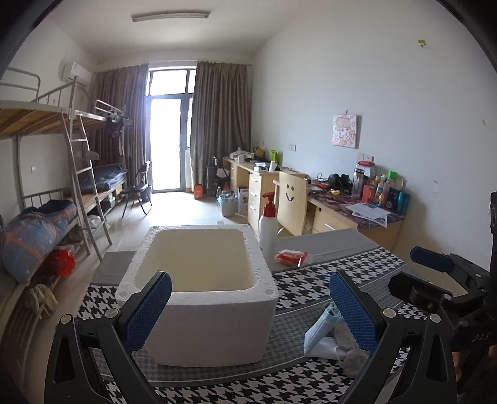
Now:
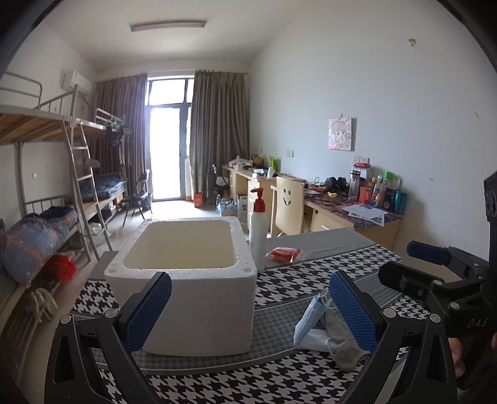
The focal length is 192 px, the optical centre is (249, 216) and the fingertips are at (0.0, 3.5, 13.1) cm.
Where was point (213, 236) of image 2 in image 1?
[224, 245]
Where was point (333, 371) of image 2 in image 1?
[340, 378]
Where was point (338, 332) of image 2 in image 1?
[346, 340]
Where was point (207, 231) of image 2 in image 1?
[219, 242]
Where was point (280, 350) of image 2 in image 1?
[291, 358]
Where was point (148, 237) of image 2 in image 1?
[156, 248]
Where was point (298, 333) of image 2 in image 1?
[310, 343]
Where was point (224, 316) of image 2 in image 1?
[242, 334]
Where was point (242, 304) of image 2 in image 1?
[262, 322]
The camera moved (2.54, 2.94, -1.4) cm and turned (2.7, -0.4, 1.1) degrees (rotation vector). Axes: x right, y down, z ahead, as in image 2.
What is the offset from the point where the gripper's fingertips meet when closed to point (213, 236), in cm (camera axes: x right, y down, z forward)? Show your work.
In image 1: (224, 245)
Lens distortion: small
Without the rotation = (224, 245) rotated by (-2.7, 0.4, -1.1) degrees = (226, 255)
Shift in y = 255 − 236 = 19 px
Pixels from centre = 255 − 216 = 39 px
Depth = (focal length × move down − pixels from centre × move ahead) / shift = (192 × 2.94 − 39 × (-1.4)) / 19 = (564.48 − (-54.6)) / 19 = 619.08 / 19 = 32.6 cm
Right of the camera ≈ -6.3 cm
Down from the camera ≈ 3.5 cm
Offset = (right, down, depth) − fingertips = (-6.3, 3.5, 32.6) − (0.0, 3.5, 13.1) = (-6.3, 0.0, 19.5) cm
If I closed now, would that point be between the fingertips? no
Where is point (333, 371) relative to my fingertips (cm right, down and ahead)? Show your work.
In image 1: (340, 378)
Lens distortion: too large to triangulate
Depth by eye ≈ 19.5 cm
Right of the camera ≈ 12.5 cm
Down from the camera ≈ 23.2 cm
Offset = (right, down, depth) − fingertips = (12.5, 23.2, 19.5) − (0.0, 3.5, 13.1) = (12.5, 19.7, 6.4) cm
If I closed now, would that point be between the fingertips? no
